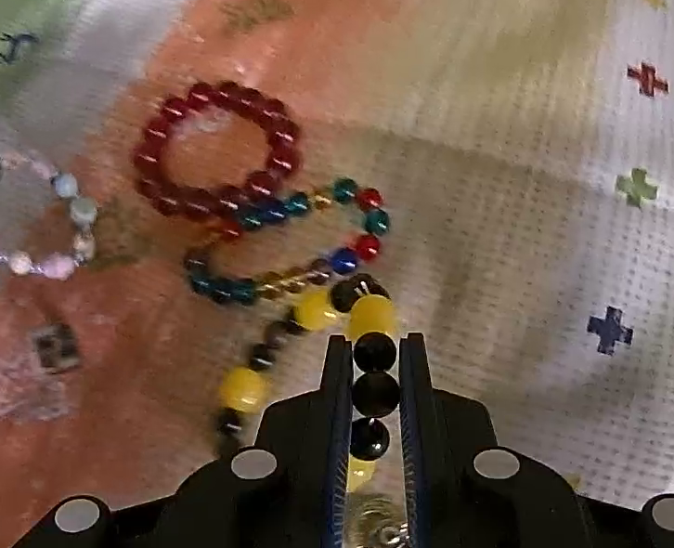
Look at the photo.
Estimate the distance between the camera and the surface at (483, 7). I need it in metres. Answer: 0.241
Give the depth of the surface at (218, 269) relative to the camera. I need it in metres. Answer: 0.208
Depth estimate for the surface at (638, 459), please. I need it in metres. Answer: 0.155
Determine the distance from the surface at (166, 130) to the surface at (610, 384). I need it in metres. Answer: 0.202
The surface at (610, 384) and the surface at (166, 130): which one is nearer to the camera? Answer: surface at (610, 384)
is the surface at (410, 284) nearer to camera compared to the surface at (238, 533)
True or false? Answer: false
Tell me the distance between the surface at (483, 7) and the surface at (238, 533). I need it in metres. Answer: 0.248
